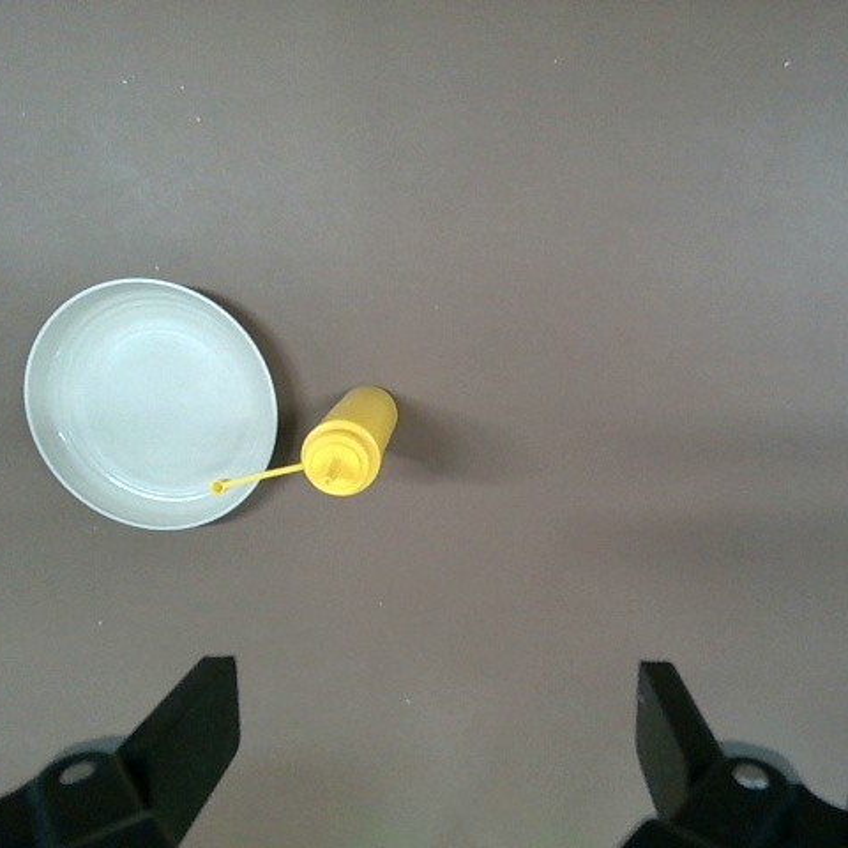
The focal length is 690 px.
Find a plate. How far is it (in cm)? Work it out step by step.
Pixel: (149, 384)
Endpoints: (25, 404), (276, 404)
Size in pixels = 276 − 25 = 251 px
Physical size ≈ 19.6 cm
Depth = focal length × physical size / size in pixels = 690 × 19.6 / 251 = 53.9 cm
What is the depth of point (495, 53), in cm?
49.1
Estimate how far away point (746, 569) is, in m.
0.57
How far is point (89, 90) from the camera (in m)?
0.50
